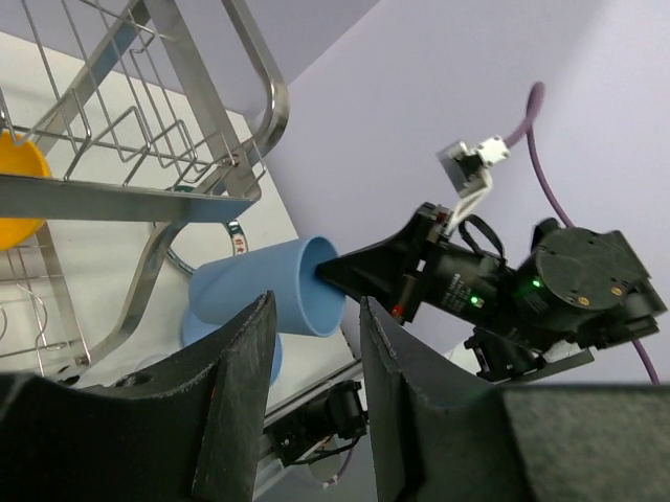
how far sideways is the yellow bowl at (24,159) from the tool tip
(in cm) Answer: Around 32.0 centimetres left.
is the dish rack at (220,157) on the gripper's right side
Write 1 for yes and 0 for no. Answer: 0
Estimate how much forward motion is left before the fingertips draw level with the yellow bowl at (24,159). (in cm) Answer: Close to 26.0 centimetres.
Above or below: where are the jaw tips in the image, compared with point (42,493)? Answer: The jaw tips appear above point (42,493) in the image.
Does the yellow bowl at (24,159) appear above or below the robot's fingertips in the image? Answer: In the image, the yellow bowl at (24,159) is above the robot's fingertips.
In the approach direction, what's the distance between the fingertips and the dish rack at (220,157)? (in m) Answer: The dish rack at (220,157) is 0.178 metres ahead.
